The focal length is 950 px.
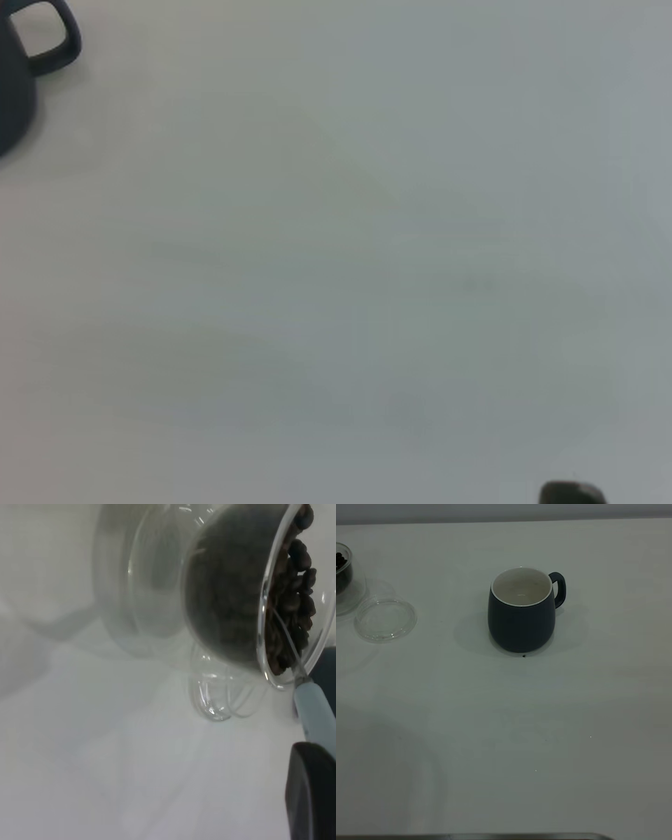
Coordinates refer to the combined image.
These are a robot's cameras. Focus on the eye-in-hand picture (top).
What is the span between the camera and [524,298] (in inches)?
20.73

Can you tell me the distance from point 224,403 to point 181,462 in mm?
37

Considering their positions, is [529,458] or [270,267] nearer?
[529,458]

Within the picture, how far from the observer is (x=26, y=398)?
48.4 centimetres

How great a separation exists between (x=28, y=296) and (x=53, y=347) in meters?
0.035

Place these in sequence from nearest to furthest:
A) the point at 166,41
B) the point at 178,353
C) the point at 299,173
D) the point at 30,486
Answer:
the point at 30,486 → the point at 178,353 → the point at 299,173 → the point at 166,41

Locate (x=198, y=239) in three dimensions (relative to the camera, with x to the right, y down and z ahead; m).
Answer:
(-0.077, -0.007, 0.538)

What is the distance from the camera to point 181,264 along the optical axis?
1.735ft

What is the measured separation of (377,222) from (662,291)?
0.548 feet

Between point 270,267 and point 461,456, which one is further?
point 270,267

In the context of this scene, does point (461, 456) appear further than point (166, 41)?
No

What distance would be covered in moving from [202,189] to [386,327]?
136 millimetres

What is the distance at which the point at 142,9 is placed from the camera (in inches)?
24.76

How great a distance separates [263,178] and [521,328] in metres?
0.174

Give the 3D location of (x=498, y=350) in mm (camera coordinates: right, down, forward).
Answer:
(88, 53, 508)

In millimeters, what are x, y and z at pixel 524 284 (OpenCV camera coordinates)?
(107, 18, 532)

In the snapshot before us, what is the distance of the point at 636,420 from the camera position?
0.490m

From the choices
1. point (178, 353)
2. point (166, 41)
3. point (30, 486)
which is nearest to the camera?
point (30, 486)

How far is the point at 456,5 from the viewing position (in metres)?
0.646

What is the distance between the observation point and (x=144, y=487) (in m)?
0.461

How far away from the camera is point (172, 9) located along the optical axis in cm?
63.1

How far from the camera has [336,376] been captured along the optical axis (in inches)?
19.54

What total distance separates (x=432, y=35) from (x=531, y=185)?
0.131 m
